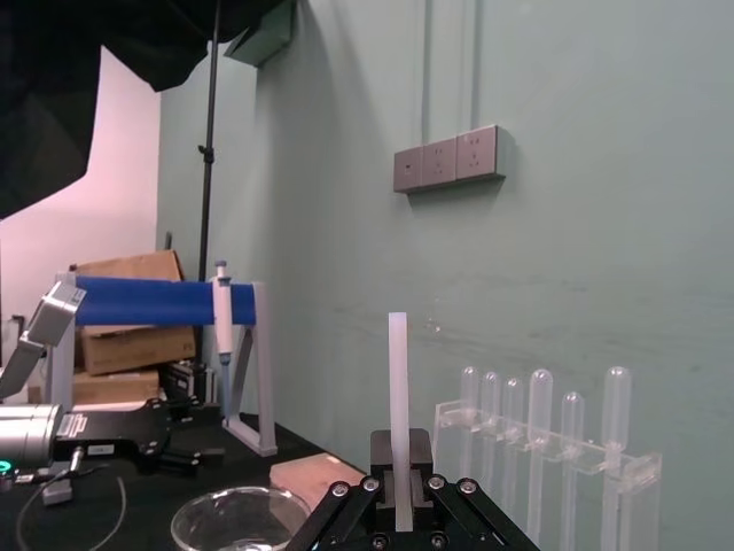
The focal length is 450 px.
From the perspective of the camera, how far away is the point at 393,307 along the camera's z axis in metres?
1.009

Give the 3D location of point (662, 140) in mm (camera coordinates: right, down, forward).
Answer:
(399, -195, 615)

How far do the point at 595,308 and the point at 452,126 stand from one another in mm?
452

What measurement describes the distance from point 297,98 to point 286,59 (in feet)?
0.573

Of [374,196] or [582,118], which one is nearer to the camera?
[582,118]

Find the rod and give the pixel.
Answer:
[398, 402]

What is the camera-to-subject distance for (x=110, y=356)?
1735 mm

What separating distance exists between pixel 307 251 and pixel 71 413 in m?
0.887

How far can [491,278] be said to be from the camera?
81.7 cm

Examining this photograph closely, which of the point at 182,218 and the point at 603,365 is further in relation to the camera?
the point at 182,218

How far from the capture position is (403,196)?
1.000 m

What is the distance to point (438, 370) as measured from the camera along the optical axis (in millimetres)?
901

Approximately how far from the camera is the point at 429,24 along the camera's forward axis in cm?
95.9

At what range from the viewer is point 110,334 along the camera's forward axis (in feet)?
5.659

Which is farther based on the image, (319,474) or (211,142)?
(211,142)

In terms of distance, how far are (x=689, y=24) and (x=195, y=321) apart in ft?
2.628

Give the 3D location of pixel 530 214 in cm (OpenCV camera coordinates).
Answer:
(26.8, -11.6, 76.1)

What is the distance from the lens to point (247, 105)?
64.66 inches
